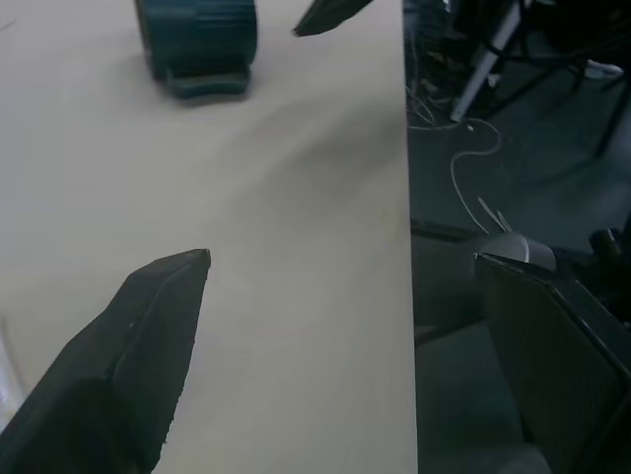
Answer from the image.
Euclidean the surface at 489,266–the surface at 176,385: 7.5 centimetres
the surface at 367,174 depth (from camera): 30.5 centimetres
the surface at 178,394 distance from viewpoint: 7.8 centimetres
